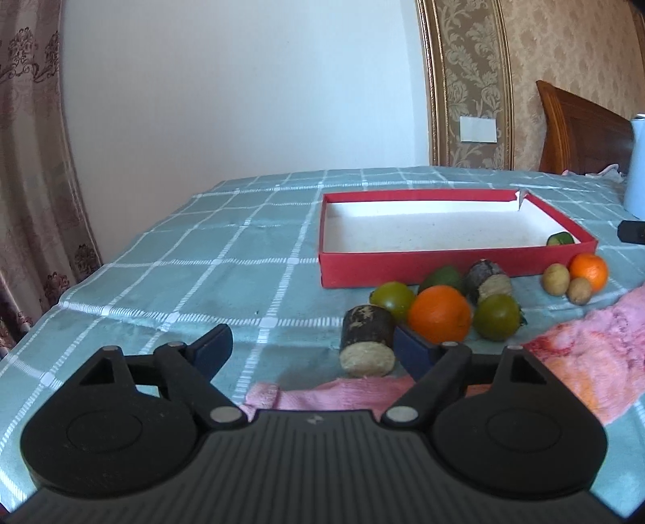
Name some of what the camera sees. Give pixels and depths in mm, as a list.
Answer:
- green fruit (441, 276): 218 mm

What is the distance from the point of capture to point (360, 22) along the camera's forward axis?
75.9 centimetres

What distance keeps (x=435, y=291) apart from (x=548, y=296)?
0.457 feet

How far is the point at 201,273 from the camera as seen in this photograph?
0.310 m

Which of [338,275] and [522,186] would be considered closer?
[338,275]

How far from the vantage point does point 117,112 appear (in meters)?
0.741

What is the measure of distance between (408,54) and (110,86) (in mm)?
1006

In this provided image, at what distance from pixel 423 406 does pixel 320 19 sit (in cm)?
103.9

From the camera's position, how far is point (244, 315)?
0.780 feet

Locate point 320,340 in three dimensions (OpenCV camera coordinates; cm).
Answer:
(0.4, 5.9, 20.3)

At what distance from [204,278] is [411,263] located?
0.672ft

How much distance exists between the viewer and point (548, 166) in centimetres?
96.3

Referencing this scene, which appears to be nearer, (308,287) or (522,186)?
(308,287)

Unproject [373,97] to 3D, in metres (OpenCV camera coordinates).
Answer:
(0.193, -0.517, 0.876)

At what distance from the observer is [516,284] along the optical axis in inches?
9.15

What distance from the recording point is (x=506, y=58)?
0.777 metres

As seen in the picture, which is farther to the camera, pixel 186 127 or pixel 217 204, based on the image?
pixel 186 127

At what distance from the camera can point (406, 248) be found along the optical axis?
1.020ft
